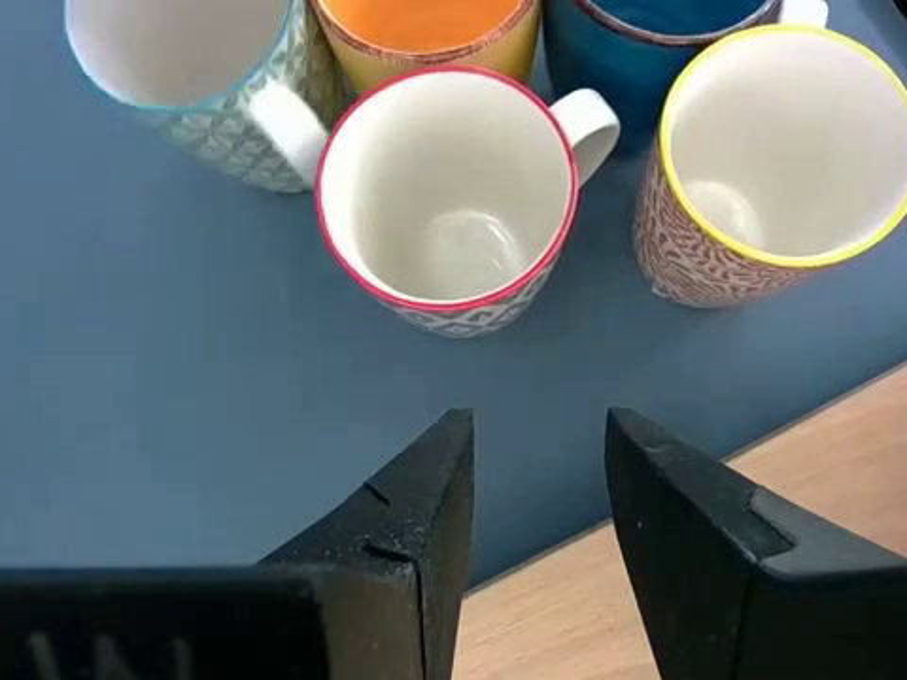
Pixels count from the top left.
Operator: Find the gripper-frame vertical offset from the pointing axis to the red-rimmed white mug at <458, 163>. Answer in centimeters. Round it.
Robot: 4 centimeters up
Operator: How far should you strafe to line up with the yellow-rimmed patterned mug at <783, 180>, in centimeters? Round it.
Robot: 11 centimeters right
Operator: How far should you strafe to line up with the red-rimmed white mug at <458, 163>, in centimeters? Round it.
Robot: 3 centimeters left
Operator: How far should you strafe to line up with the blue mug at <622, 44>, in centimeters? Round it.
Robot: 3 centimeters right
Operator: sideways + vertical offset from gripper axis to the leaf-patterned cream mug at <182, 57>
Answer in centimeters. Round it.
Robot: 14 centimeters left / 8 centimeters up
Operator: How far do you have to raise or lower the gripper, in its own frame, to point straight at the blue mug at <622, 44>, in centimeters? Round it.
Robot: 8 centimeters up
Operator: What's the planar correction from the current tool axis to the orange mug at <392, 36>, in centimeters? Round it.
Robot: 5 centimeters left / 8 centimeters up
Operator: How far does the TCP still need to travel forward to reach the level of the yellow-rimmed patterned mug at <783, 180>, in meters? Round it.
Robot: Roughly 0.17 meters
